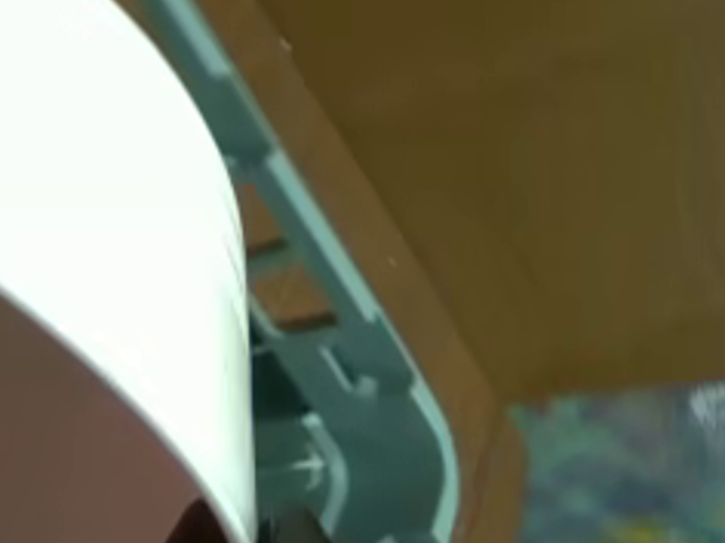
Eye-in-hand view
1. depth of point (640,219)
52.7 centimetres
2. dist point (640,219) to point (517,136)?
7.6 centimetres
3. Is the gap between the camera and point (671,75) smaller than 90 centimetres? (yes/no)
Yes
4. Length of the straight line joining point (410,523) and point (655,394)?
32.1 centimetres
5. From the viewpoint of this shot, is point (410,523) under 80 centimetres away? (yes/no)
Yes
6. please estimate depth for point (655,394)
61.7 centimetres
